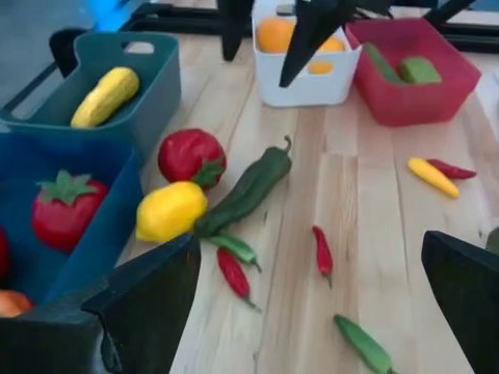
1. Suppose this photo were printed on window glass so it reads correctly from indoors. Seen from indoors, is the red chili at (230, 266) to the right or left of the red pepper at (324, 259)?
Left.
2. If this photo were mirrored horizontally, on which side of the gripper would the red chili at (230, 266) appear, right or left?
Right.
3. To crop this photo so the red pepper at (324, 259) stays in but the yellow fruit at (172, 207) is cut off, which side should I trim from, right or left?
Left.
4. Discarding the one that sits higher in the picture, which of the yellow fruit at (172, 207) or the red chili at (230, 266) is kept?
The red chili.
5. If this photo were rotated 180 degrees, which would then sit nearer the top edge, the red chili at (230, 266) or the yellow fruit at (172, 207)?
The red chili.
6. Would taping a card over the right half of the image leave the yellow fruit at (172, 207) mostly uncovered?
Yes.
